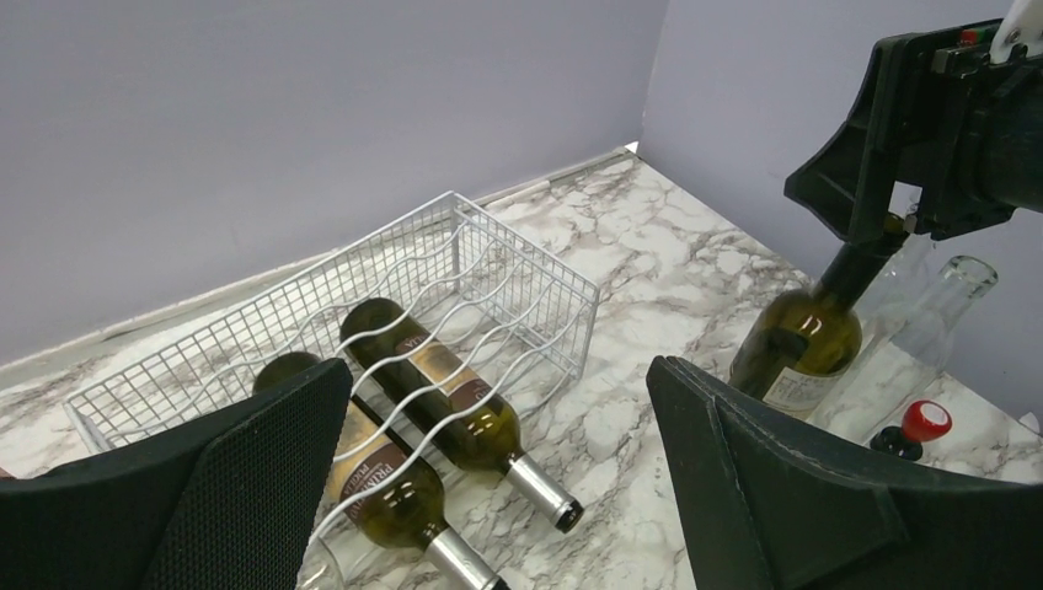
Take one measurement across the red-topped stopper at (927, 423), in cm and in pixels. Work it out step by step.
Actual span ≈ 3.7 cm
Opposite edges: (927, 401), (927, 440)
Span in the image = 440 - 401 = 39 px
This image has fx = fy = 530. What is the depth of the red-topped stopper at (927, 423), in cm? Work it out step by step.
Depth = focal length * actual span / span in the image = 530 * 3.7 / 39 = 50.3 cm
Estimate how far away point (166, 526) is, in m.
0.072
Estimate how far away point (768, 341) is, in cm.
41.4
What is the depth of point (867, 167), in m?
0.264
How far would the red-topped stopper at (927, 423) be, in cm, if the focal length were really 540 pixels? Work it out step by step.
Depth = focal length * actual span / span in the image = 540 * 3.7 / 39 = 51.2 cm
